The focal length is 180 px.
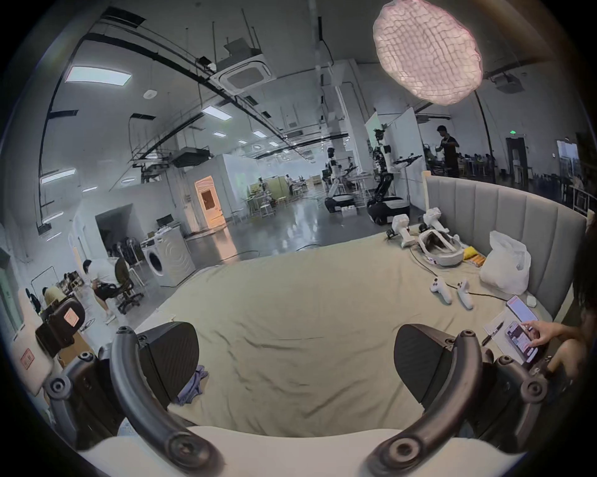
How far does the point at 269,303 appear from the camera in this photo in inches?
30.36

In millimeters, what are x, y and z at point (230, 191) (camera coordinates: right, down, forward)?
(-2844, -1967, 6824)

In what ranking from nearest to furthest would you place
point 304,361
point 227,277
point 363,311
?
1. point 304,361
2. point 363,311
3. point 227,277

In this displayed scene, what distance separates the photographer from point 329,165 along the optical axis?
12.827 feet

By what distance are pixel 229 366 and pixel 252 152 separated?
8.34m

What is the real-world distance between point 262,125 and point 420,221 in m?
7.22

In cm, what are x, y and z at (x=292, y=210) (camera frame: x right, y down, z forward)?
(-21.6, -98.8, 602.8)

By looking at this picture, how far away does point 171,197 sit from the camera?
21.697ft

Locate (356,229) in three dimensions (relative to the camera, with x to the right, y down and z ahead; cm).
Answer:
(94.6, -14.8, 277.5)

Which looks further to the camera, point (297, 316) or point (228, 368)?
point (297, 316)

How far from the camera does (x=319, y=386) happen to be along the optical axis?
1.179 feet

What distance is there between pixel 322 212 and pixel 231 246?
2.48 m

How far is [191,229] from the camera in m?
7.00

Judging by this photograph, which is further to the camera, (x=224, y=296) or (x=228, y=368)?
(x=224, y=296)

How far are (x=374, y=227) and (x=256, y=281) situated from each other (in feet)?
7.36

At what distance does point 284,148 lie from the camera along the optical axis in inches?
279.69

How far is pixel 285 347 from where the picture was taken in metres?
0.52

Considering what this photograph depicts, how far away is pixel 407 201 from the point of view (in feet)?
8.29

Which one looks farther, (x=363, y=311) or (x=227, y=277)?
(x=227, y=277)

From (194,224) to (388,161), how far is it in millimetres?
7828

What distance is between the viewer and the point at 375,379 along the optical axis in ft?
1.09

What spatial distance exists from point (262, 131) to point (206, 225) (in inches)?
191.65

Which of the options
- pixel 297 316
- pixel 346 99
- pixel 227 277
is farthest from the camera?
pixel 346 99
